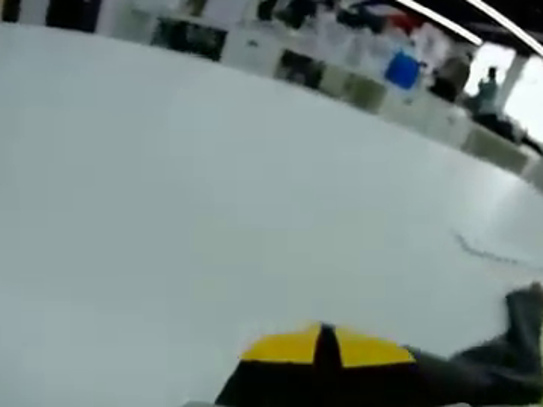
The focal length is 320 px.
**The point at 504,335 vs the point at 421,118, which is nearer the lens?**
The point at 504,335

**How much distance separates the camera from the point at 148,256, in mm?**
235mm

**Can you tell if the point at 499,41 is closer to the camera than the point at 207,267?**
Nope

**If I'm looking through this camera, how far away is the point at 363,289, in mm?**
271mm

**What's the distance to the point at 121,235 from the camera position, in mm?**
243mm

